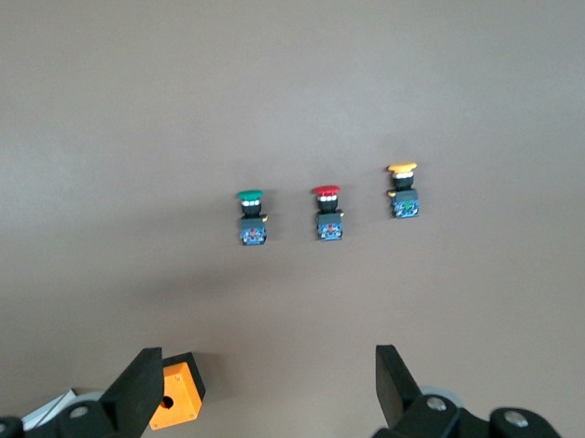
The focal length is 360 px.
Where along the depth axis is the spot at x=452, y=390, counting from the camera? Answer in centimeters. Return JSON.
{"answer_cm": 59.5}
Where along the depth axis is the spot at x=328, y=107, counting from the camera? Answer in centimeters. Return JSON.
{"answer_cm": 51.8}
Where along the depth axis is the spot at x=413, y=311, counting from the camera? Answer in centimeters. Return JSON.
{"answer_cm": 57.1}
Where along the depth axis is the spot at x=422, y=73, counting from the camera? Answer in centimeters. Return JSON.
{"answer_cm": 51.0}
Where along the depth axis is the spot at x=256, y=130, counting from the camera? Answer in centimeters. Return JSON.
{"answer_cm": 52.3}
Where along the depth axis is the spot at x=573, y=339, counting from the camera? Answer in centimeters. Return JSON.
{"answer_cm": 57.9}
